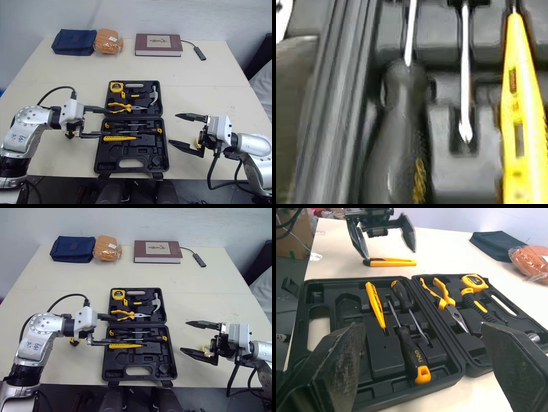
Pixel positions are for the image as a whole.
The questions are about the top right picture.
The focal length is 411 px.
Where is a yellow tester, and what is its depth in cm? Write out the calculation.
Location: (526, 146)
Edges: (502, 137), (547, 133)
Size in pixels = sqrt((547 - 502)^2 + (137 - 133)^2) = 45 px
Real size ≈ 1.8 cm
Depth = focal length * real size / size in pixels = 411 * 1.8 / 45 = 16.4 cm
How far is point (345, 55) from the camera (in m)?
0.194
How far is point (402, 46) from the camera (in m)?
0.200
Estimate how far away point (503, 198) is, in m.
0.158
